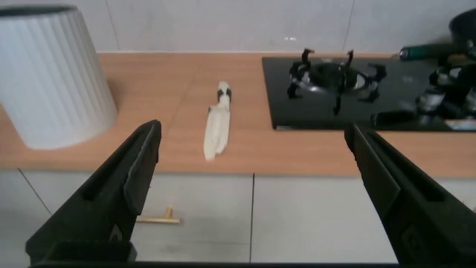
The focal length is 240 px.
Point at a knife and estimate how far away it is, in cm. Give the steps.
Pixel: (217, 130)
Edges: (207, 120), (229, 122)
Apparent span = sqrt((229 - 207)^2 + (122 - 120)^2) = 22 px
Real span: about 4.1 cm
Depth = focal length * real span / apparent span = 240 * 4.1 / 22 = 44.7 cm
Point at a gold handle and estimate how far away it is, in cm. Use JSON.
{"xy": [161, 220], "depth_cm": 47.9}
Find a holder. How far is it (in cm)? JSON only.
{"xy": [52, 71], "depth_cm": 35.3}
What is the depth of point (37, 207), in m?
0.493
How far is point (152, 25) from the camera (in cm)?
83.7
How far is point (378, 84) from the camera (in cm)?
58.9
